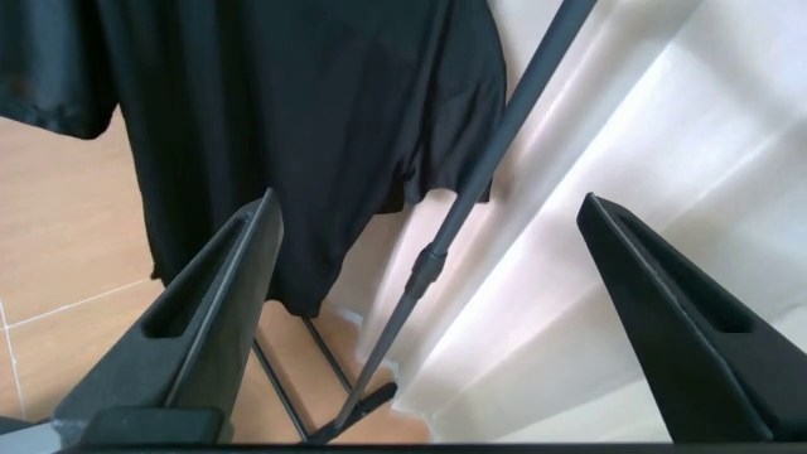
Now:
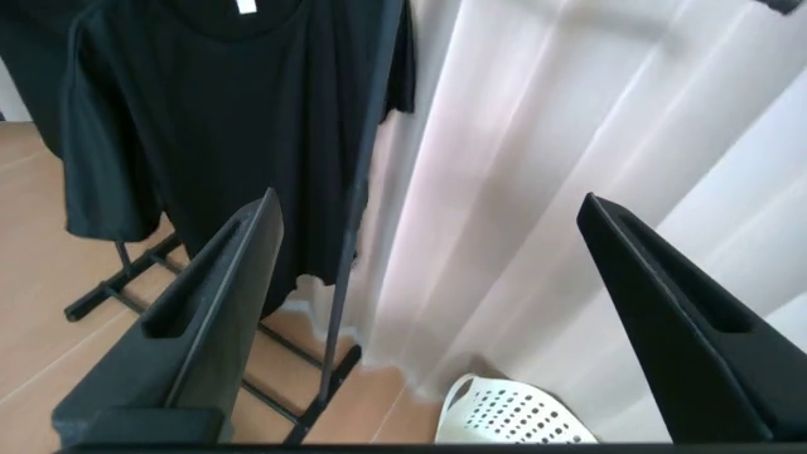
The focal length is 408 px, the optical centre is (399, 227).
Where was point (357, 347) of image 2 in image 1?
[393, 385]
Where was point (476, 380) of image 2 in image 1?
out of view
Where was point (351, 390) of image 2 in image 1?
[370, 427]
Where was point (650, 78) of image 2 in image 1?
out of view
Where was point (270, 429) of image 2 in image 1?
[278, 433]
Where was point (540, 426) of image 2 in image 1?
out of view
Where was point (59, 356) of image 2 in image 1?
[134, 283]
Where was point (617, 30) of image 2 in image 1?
out of view
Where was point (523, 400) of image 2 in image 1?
out of view
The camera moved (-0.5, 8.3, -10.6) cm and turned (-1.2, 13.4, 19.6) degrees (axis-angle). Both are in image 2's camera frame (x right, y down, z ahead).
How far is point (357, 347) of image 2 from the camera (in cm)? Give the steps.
In image 1: (393, 385)
Lens distortion: small
With the camera's turn undone = (393, 385) rotated by (1.2, -13.4, -19.6) degrees = (351, 387)
Shift in y = 387 − 347 = 40 px
Pixels from centre = 387 − 227 = 160 px
Depth = (focal length × move down − pixels from centre × move ahead) ÷ shift = (408 × 8.3 − 160 × (-10.6)) ÷ 40 = (3386.4 − (-1696)) ÷ 40 = 5082.4 ÷ 40 = 127.1 cm
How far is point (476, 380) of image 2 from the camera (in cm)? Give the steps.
In image 1: out of view, so can't triangulate
Depth ≈ 96.7 cm
